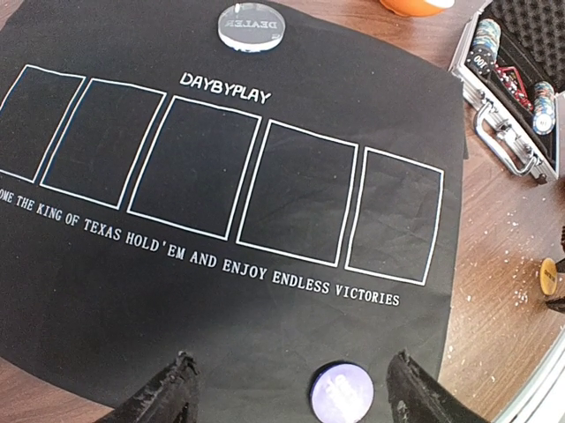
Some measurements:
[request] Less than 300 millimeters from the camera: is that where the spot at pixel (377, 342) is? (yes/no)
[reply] Yes.
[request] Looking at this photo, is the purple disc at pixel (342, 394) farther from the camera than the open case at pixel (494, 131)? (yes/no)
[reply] No.
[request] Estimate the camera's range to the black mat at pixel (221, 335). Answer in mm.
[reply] 175 millimeters.
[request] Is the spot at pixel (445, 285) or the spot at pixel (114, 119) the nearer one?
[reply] The spot at pixel (114, 119).
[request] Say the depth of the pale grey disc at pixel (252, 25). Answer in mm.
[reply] 224 millimeters.
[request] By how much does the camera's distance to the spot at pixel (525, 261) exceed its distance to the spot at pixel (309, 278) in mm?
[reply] 76 millimeters.
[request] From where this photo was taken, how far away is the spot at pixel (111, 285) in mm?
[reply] 164 millimeters.
